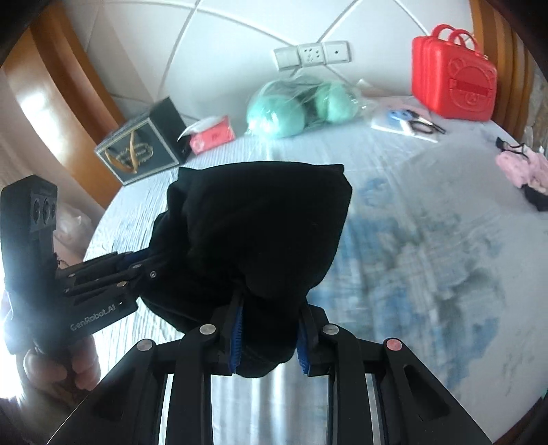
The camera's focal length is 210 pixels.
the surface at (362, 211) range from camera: 28.3 cm
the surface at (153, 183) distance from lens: 50.2 cm
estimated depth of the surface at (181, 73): 51.5 cm
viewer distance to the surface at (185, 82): 54.4 cm
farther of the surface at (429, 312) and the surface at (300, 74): The surface at (300, 74)
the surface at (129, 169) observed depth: 49.7 cm
